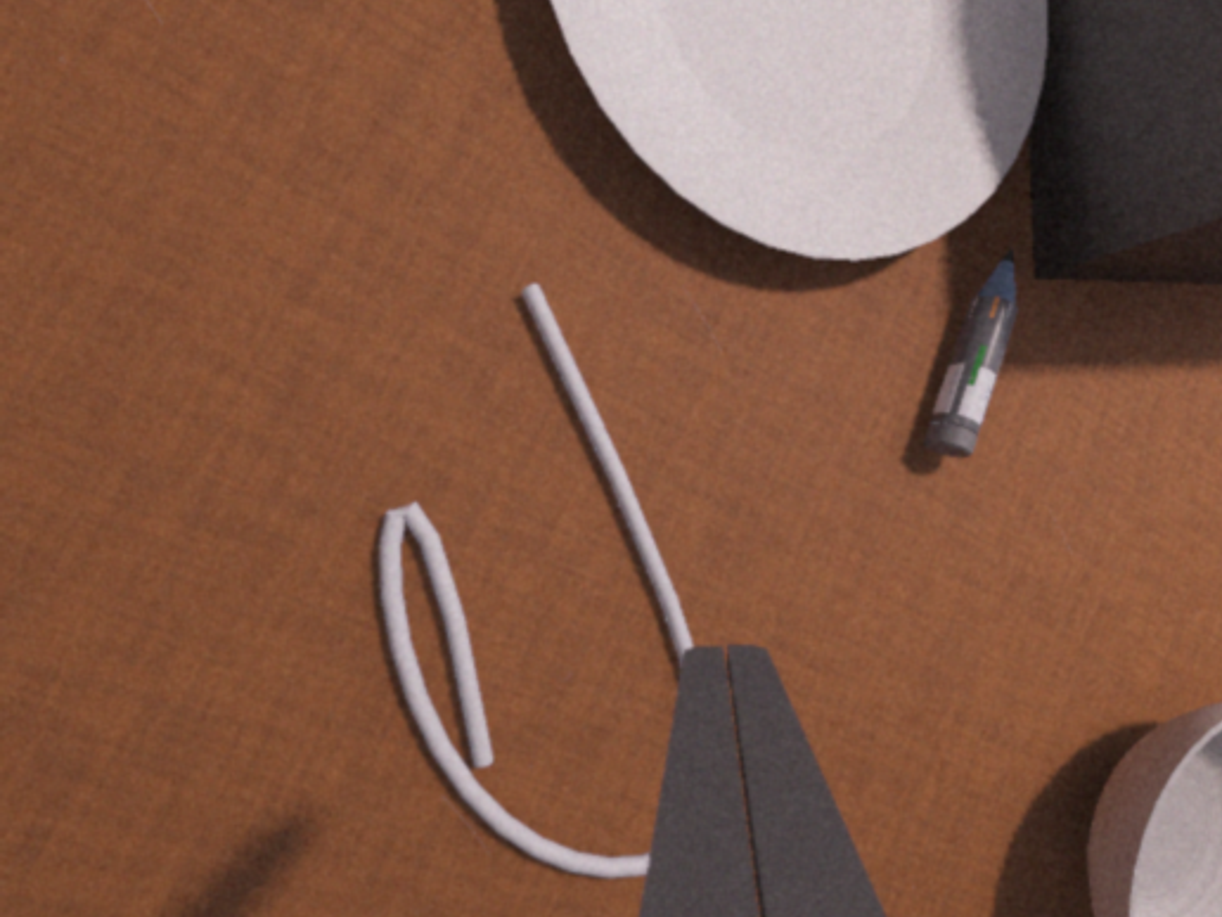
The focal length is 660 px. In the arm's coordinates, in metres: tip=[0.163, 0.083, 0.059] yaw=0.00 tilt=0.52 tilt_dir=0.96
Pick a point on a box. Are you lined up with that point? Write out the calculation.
Box: pixel (1187, 62)
Where the gripper would land: (585, 559)
Offset right in the picture: about 0.194 m
Offset up in the picture: about 0.166 m
Picture right, in the arm's axes = (cos(yaw), sin(yaw)) = (cos(0.00), sin(0.00)) = (1.000, 0.000)
Picture up, in the arm's axes = (-sin(yaw), cos(yaw)) = (0.000, 1.000)
Move = offset right * picture right + offset up * picture up = 0.194 * (1.000, 0.000) + 0.166 * (0.000, 1.000) = (0.194, 0.166) m
New position = tip + move = (0.163, 0.083) + (0.194, 0.166) = (0.357, 0.249) m
Length of the move = sqrt(0.194^2 + 0.166^2) = 0.255 m
Lined up (within 0.02 m)? 0.255 >= 0.02, so no
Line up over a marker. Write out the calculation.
Marker: pixel (974, 366)
Where the gripper would land: (585, 559)
Offset right in the picture: about 0.151 m
Offset up in the picture: about 0.070 m
Picture right, in the arm's axes = (cos(yaw), sin(yaw)) = (cos(0.00), sin(0.00)) = (1.000, 0.000)
Picture up, in the arm's axes = (-sin(yaw), cos(yaw)) = (0.000, 1.000)
Move = offset right * picture right + offset up * picture up = 0.151 * (1.000, 0.000) + 0.070 * (0.000, 1.000) = (0.151, 0.070) m
New position = tip + move = (0.163, 0.083) + (0.151, 0.070) = (0.314, 0.153) m
Length of the move = sqrt(0.151^2 + 0.070^2) = 0.166 m
Already lined up (within 0.02 m)? 0.166 >= 0.02, so no
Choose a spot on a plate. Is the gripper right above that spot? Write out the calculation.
Plate: pixel (801, 15)
Where the gripper would land: (585, 559)
Offset right in the picture: about 0.083 m
Offset up in the picture: about 0.198 m
Picture right, in the arm's axes = (cos(yaw), sin(yaw)) = (cos(0.00), sin(0.00)) = (1.000, 0.000)
Picture up, in the arm's axes = (-sin(yaw), cos(yaw)) = (0.000, 1.000)
Move = offset right * picture right + offset up * picture up = 0.083 * (1.000, 0.000) + 0.198 * (0.000, 1.000) = (0.083, 0.198) m
New position = tip + move = (0.163, 0.083) + (0.083, 0.198) = (0.246, 0.281) m
Length of the move = sqrt(0.083^2 + 0.198^2) = 0.215 m
Lined up (within 0.02 m)? 0.215 >= 0.02, so no
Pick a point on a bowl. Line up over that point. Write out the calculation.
Bowl: pixel (1218, 875)
Where the gripper would land: (585, 559)
Offset right in the picture: about 0.306 m
Offset up in the picture: about -0.169 m
Picture right, in the arm's axes = (cos(yaw), sin(yaw)) = (cos(0.00), sin(0.00)) = (1.000, 0.000)
Picture up, in the arm's axes = (-sin(yaw), cos(yaw)) = (0.000, 1.000)
Move = offset right * picture right + offset up * picture up = 0.306 * (1.000, 0.000) + (-0.169) * (0.000, 1.000) = (0.306, -0.169) m
New position = tip + move = (0.163, 0.083) + (0.306, -0.169) = (0.469, -0.086) m
Length of the move = sqrt(0.306^2 + (-0.169)^2) = 0.350 m
Already lined up (within 0.02 m)? 0.350 >= 0.02, so no
